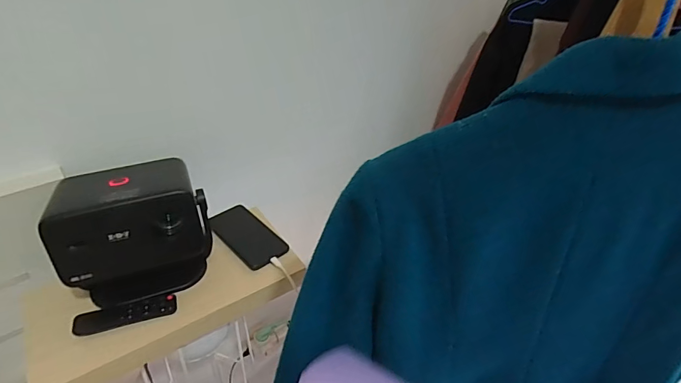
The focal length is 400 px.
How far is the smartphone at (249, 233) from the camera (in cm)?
72.7
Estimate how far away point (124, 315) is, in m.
0.578
